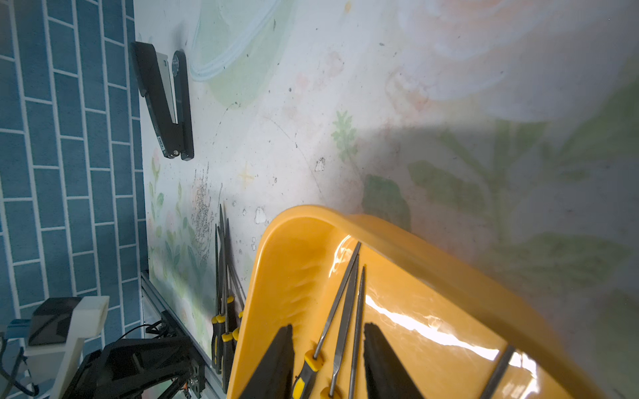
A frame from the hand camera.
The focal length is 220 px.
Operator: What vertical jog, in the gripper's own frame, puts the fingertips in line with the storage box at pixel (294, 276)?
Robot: down: 32 millimetres
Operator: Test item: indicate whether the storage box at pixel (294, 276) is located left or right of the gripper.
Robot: left
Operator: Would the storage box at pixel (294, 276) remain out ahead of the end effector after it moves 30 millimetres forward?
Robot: yes
